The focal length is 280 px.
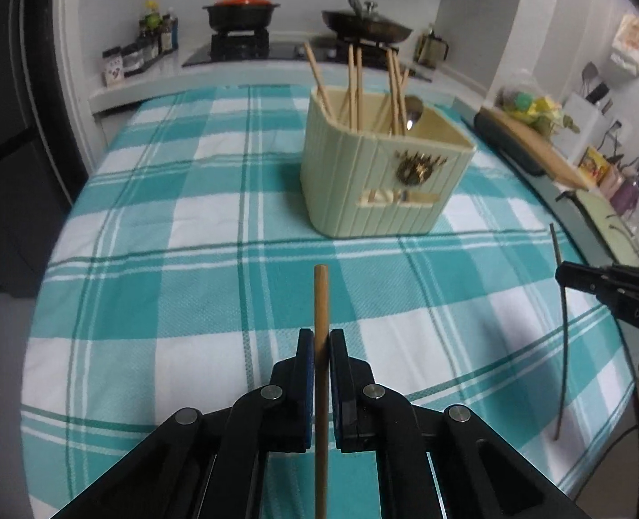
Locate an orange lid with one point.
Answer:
[242, 1]

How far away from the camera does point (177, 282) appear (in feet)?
0.765

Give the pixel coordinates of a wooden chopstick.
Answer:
[321,293]

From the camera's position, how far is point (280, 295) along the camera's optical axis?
0.793 feet

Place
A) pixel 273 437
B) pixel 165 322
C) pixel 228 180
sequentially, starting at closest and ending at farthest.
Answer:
pixel 273 437 < pixel 165 322 < pixel 228 180

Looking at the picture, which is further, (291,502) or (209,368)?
(209,368)

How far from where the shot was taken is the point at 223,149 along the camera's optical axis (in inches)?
14.78

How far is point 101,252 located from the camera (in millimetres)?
237

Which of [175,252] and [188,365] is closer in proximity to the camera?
[188,365]

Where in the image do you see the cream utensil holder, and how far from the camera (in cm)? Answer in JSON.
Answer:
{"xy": [365, 185], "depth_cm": 24.1}

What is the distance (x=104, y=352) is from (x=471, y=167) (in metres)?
0.624

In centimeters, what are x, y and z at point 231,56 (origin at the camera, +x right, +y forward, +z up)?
(-24.6, 59.1, 57.2)

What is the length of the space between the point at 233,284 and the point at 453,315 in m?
0.217

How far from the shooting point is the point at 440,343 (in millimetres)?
230

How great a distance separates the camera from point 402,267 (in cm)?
28.0

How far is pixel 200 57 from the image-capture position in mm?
589

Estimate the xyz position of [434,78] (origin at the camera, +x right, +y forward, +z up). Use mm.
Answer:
(418, 784, 664)

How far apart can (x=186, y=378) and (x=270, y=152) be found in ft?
1.052

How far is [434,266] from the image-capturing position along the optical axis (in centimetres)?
28.9

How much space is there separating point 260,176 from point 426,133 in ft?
0.720
